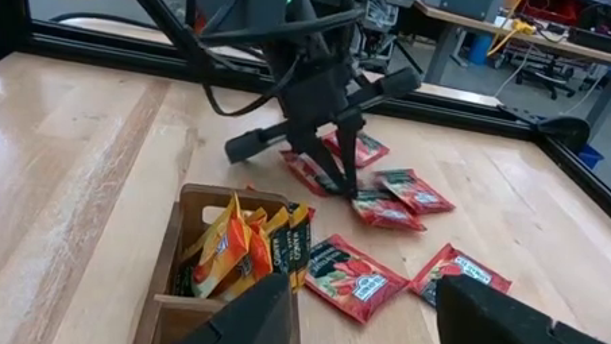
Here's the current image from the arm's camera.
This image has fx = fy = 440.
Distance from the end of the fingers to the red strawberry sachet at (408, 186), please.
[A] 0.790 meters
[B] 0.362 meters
B
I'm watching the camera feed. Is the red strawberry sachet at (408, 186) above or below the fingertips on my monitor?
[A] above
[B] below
A
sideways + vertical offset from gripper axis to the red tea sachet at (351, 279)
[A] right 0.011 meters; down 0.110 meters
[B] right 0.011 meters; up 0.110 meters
A
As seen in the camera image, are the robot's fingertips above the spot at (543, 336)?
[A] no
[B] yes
B
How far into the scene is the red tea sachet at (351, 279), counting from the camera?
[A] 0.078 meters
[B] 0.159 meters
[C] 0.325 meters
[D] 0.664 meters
C
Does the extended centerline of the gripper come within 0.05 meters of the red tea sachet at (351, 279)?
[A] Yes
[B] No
B
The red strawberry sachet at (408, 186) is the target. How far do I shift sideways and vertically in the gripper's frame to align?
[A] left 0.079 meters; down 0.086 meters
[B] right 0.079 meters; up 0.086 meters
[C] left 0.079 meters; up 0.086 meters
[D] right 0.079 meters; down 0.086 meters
D
